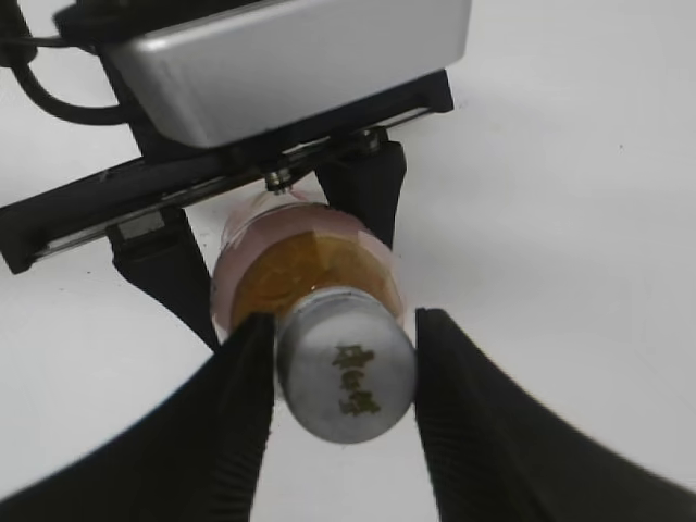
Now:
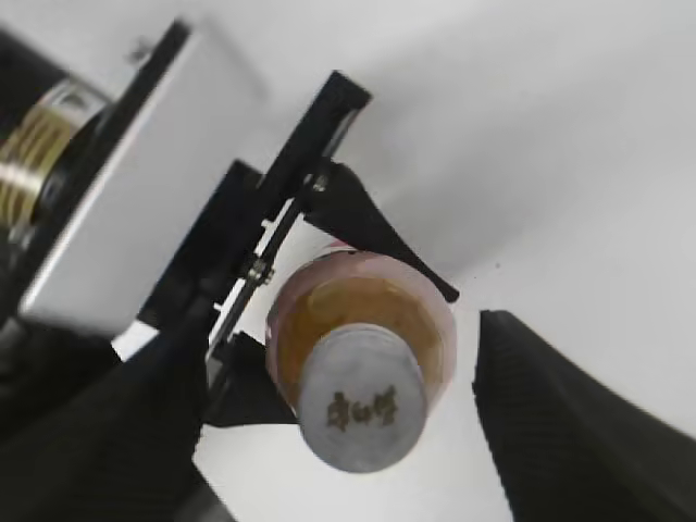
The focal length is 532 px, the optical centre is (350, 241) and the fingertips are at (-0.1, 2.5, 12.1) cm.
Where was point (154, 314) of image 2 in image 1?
[148, 140]
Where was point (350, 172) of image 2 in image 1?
[402, 155]
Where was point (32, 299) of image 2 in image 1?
[169, 42]
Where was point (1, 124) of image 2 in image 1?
out of view
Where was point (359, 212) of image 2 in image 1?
[386, 189]
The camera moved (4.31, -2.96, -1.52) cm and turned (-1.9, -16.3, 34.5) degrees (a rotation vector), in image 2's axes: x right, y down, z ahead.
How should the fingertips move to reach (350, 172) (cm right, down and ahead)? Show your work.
Match in image 1: (402, 155)
Lens distortion: small
Without the rotation = (402, 155) rotated by (1.9, 16.3, -34.5) degrees = (486, 71)
Parallax in x = 486 − 350 = 136 px
Pixels from centre = 486 − 350 = 136 px
Depth = (focal length × move right − pixels from centre × move ahead) ÷ parallax = (532 × 4.31 − 136 × (-1.52)) ÷ 136 = (2292.92 − (-206.72)) ÷ 136 = 2499.64 ÷ 136 = 18.4 cm
Right of the camera = (x − centre x) × depth ÷ focal length = (350 − 350) × 18.4 ÷ 532 = 0.0 cm
Down from the camera = (y − centre y) × depth ÷ focal length = (172 − 241) × 18.4 ÷ 532 = -2.4 cm
Offset = (right, down, depth) − fingertips = (0.0, -2.4, 18.4) − (-0.1, 2.5, 12.1) = (0.1, -4.9, 6.3) cm
Would closing now pinch that exact spot? no
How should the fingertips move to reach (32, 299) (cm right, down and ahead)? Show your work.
Match in image 1: (169, 42)
Lens distortion: small
Without the rotation = (169, 42) rotated by (1.9, 16.3, -34.5) degrees = (239, 125)
Parallax in x = 239 − 32 = 207 px
Pixels from centre = 239 − 350 = -111 px
Depth = (focal length × move right − pixels from centre × move ahead) ÷ parallax = (532 × 4.31 − (-111) × (-1.52)) ÷ 207 = (2292.92 − 168.72) ÷ 207 = 2124.2 ÷ 207 = 10.3 cm
Right of the camera = (x − centre x) × depth ÷ focal length = (32 − 350) × 10.3 ÷ 532 = -6.2 cm
Down from the camera = (y − centre y) × depth ÷ focal length = (299 − 241) × 10.3 ÷ 532 = 1.1 cm
Offset = (right, down, depth) − fingertips = (-6.2, 1.1, 10.3) − (-0.1, 2.5, 12.1) = (-6.1, -1.4, -1.8) cm
Would closing now pinch that exact spot? no
